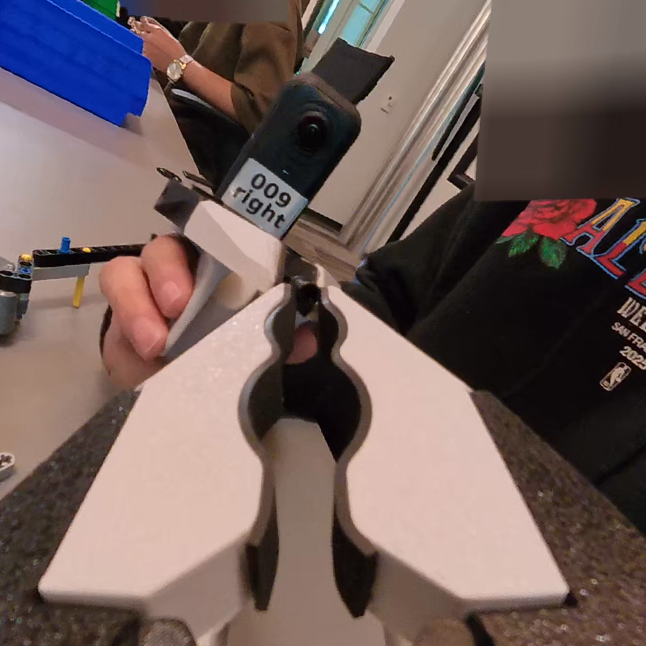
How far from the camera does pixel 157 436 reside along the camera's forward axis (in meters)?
0.085

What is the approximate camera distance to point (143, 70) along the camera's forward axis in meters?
0.735

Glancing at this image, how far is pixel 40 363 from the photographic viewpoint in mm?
279

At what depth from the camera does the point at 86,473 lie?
0.078 m

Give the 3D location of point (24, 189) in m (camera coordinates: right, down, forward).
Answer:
(-0.245, -0.107, 0.433)

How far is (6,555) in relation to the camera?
66mm

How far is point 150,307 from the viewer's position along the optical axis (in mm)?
224

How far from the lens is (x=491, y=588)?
6.4 centimetres

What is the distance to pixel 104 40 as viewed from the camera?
0.703 meters

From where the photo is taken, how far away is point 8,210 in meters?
0.392

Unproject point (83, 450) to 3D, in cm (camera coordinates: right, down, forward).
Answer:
(-3.8, 2.0, 8.2)

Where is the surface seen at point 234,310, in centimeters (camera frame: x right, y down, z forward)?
(-3.8, -0.4, 21.9)
